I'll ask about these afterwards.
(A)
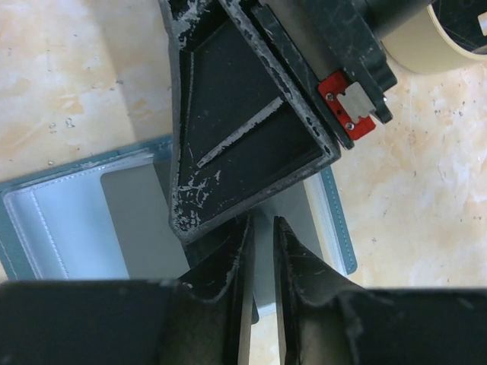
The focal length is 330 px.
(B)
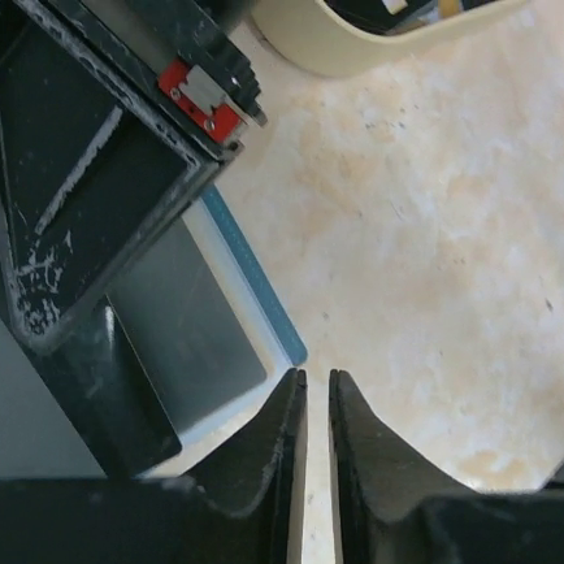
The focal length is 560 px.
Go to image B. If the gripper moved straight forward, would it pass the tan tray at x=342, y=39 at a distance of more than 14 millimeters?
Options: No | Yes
Yes
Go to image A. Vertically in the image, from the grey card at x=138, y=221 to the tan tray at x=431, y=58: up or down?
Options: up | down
up
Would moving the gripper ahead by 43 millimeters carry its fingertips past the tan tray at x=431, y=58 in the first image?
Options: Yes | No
No
